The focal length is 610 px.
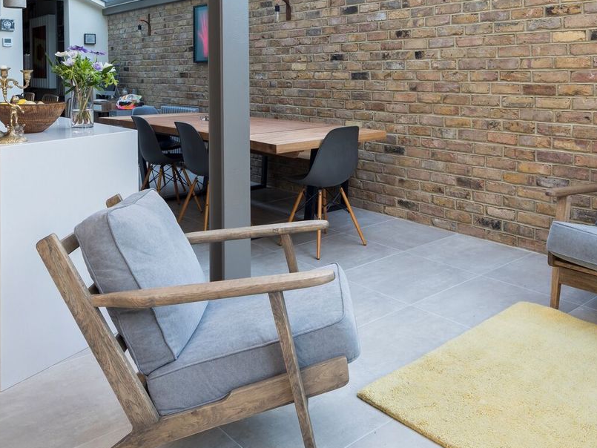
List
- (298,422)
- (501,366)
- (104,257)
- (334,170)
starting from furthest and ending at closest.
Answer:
(334,170) > (501,366) > (298,422) > (104,257)

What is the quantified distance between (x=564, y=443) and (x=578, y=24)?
2.73 m

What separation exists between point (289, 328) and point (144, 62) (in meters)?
7.63

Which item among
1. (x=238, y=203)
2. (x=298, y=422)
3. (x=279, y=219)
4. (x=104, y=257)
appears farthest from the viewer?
(x=279, y=219)

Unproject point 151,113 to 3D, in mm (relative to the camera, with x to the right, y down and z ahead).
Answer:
(-1544, -1193, 6640)

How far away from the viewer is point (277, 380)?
187cm

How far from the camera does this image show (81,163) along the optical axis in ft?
9.32

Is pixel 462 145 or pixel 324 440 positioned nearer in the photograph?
pixel 324 440

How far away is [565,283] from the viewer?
10.1ft

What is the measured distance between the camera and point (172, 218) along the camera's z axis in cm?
222

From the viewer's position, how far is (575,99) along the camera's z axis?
12.2 ft

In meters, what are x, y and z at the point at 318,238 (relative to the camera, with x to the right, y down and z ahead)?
(0.15, 0.09, 4.12)

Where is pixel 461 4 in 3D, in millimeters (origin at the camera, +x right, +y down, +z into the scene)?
(1221, -1644, 4327)

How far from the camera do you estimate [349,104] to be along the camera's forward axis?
17.8ft

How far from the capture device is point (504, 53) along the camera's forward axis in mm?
4101

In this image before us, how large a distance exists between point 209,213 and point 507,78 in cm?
230

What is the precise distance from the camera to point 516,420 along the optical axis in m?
2.15

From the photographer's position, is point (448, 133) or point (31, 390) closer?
point (31, 390)

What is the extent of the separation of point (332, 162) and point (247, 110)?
1100 mm

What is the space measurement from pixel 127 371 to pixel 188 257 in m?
0.47

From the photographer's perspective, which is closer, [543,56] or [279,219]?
[543,56]

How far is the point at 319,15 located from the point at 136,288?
4395 millimetres

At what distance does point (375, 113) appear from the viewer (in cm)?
519
